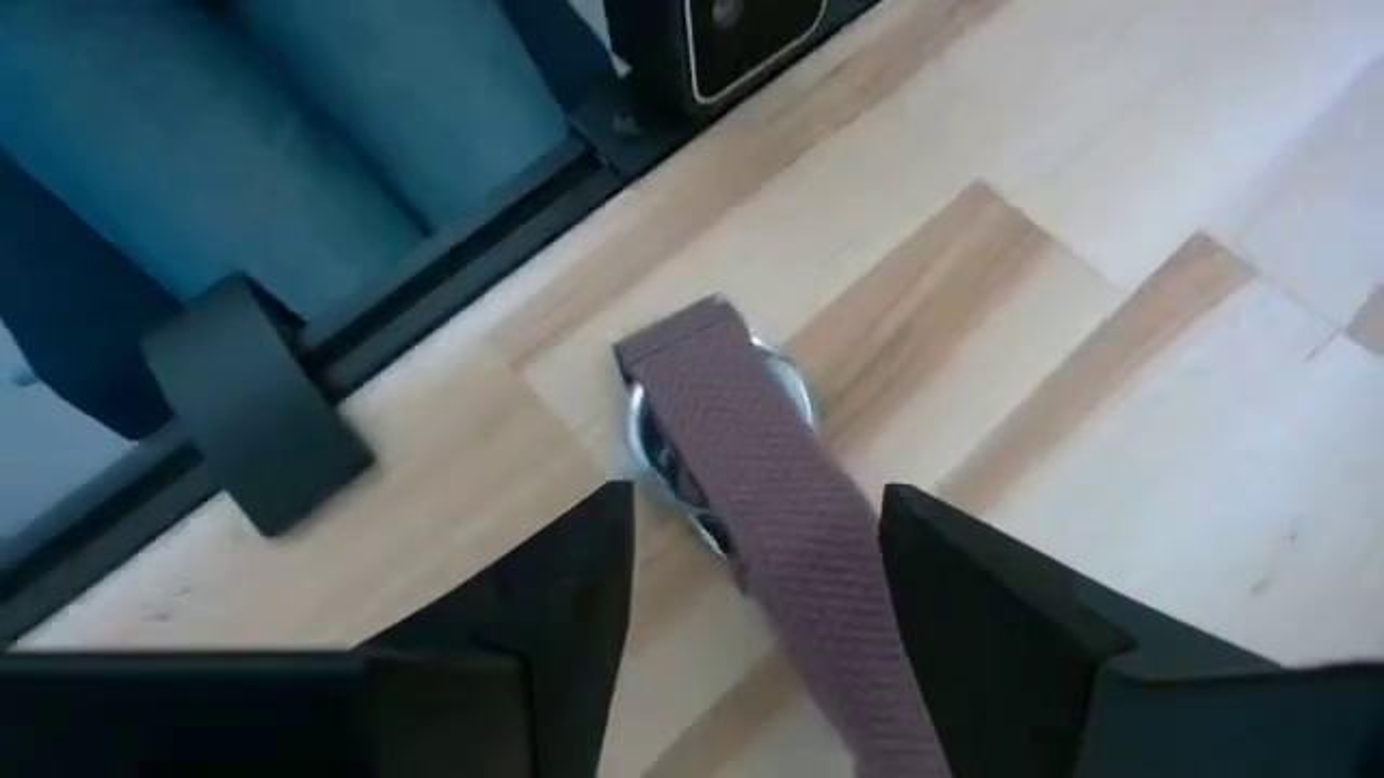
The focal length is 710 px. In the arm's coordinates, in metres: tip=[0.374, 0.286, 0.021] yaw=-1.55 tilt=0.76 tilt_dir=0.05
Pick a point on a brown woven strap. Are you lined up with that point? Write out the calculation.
Brown woven strap: at (755, 487)
Spot straight below the gripper: (756, 525)
Gap right in the picture: about 0.000 m
Gap up in the picture: about 0.006 m
Picture right, in the arm's axes = (cos(yaw), sin(yaw)) = (cos(-1.55), sin(-1.55)) = (0.021, -1.000)
Picture up, in the arm's axes = (-sin(yaw), cos(yaw)) = (1.000, 0.021)
Move = gap right * picture right + gap up * picture up = 0.000 * (0.021, -1.000) + 0.006 * (1.000, 0.021) = (0.006, 0.000) m
Target = tip + move = (0.374, 0.286) + (0.006, 0.000) = (0.380, 0.286) m
Distance to move = sqrt(0.006^2 + 0.000^2) = 0.006 m
Lined up (within 0.02 m)? 0.006 < 0.02, so yes
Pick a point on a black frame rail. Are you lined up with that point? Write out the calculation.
Black frame rail: at (433, 258)
Spot straight below the gripper: (756, 525)
Gap right in the picture: about -0.072 m
Gap up in the picture: about 0.066 m
Picture right, in the arm's axes = (cos(yaw), sin(yaw)) = (cos(-1.55), sin(-1.55)) = (0.021, -1.000)
Picture up, in the arm's axes = (-sin(yaw), cos(yaw)) = (1.000, 0.021)
Move = gap right * picture right + gap up * picture up = -0.072 * (0.021, -1.000) + 0.066 * (1.000, 0.021) = (0.064, 0.073) m
Target = tip + move = (0.374, 0.286) + (0.064, 0.073) = (0.438, 0.359) m
Distance to move = sqrt(0.064^2 + 0.073^2) = 0.097 m
Lined up (within 0.02 m)? 0.097 >= 0.02, so no
